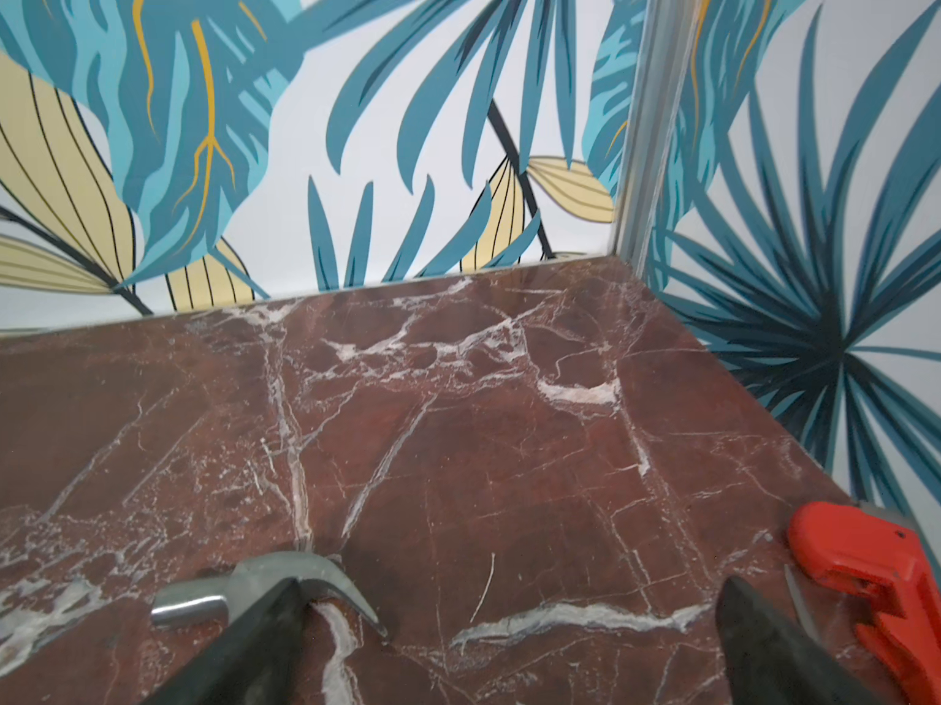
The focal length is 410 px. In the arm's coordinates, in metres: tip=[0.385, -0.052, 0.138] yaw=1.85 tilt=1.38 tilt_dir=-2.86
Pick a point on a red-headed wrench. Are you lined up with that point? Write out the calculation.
Red-headed wrench: at (872, 574)
Spot straight below the gripper: below the image
Gap right in the image ≈ 0.177 m
Gap up in the image ≈ 0.058 m
Image right, in the arm's axes = (cos(yaw), sin(yaw)) = (cos(1.85), sin(1.85)) = (-0.276, 0.961)
Image up, in the arm's axes = (-sin(yaw), cos(yaw)) = (-0.961, -0.276)
Move = gap right × image right + gap up × image up = 0.177 × (-0.276, 0.961) + 0.058 × (-0.961, -0.276) = (-0.105, 0.154) m
Target = tip + move = (0.385, -0.052) + (-0.105, 0.154) = (0.280, 0.102) m
Length of the move = √((-0.105)² + 0.154²) = 0.186 m
Lined up (within 0.02 m)? 0.186 ≥ 0.02, so no
